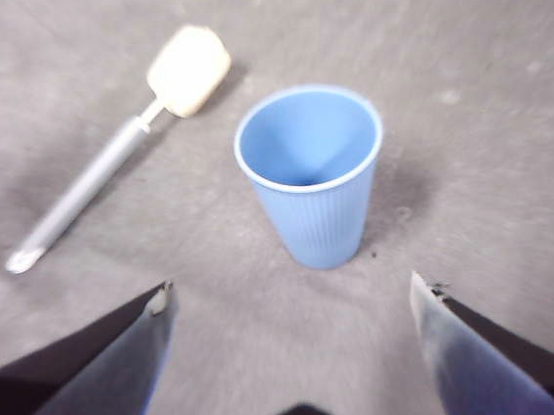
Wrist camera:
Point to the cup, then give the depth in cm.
[311, 174], 31 centimetres
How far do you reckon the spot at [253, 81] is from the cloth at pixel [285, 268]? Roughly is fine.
No cloth in view, so I can't say.
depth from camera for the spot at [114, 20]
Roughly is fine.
57 centimetres
